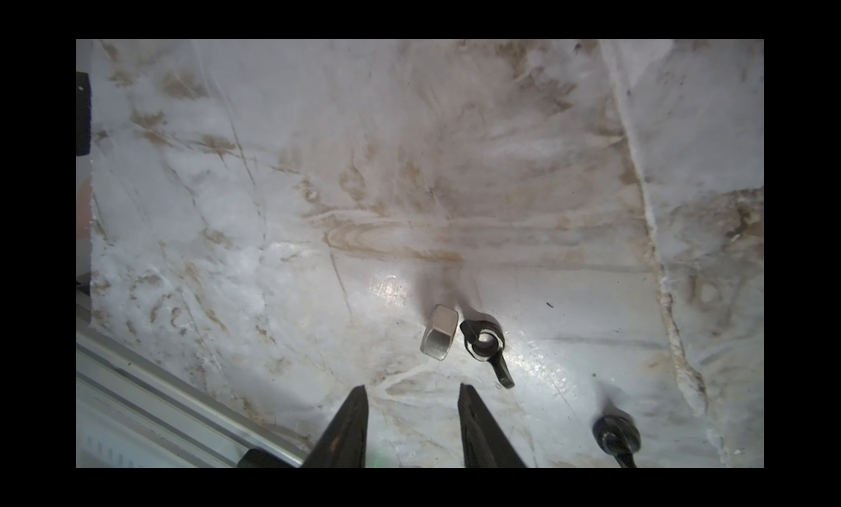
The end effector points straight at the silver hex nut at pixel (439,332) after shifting 0.5 inches to the right and 0.4 inches up.
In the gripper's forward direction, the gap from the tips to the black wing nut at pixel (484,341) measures 1.4 inches.
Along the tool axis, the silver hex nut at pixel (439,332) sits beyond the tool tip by 1.0 inches.
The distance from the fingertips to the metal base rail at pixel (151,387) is 9.4 inches.
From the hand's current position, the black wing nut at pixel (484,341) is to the right.
